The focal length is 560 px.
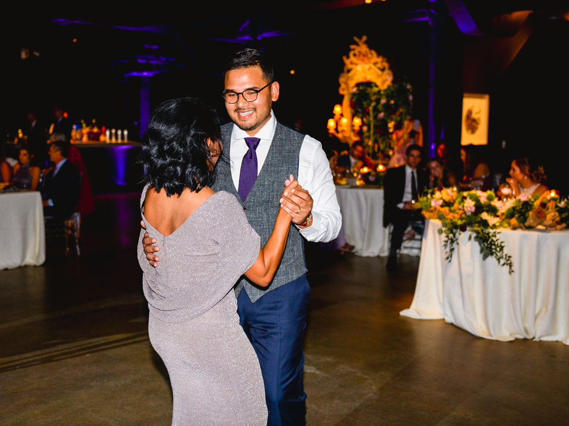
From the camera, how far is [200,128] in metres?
1.54

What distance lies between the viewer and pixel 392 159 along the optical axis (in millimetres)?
8165

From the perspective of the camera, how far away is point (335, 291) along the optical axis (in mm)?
5126

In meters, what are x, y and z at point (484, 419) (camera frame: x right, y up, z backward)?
(0.97, -1.00, -2.74)

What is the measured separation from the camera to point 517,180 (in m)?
4.71

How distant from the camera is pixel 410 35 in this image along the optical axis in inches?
416

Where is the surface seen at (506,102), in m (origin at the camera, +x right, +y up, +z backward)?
(4.91, 2.44, -12.49)

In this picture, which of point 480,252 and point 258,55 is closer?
point 258,55

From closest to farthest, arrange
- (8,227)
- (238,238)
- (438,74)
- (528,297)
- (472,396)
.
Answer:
1. (238,238)
2. (472,396)
3. (528,297)
4. (8,227)
5. (438,74)

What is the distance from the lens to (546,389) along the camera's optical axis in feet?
10.1

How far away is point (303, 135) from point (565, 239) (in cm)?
249

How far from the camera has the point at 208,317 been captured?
1.57 metres

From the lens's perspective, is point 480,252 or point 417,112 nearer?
point 480,252

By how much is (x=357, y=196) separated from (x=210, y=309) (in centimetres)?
541

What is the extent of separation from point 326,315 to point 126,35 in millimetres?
12281

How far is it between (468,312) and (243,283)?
2.58 m

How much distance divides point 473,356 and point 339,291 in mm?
1715

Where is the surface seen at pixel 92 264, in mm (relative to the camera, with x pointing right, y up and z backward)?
(-2083, -560, -6076)

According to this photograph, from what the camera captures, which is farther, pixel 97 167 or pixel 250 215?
pixel 97 167

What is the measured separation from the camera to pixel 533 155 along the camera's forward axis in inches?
514

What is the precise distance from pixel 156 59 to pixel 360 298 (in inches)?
485

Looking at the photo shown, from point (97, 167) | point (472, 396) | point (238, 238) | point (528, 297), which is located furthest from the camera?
point (97, 167)

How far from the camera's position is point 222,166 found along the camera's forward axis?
1998 mm
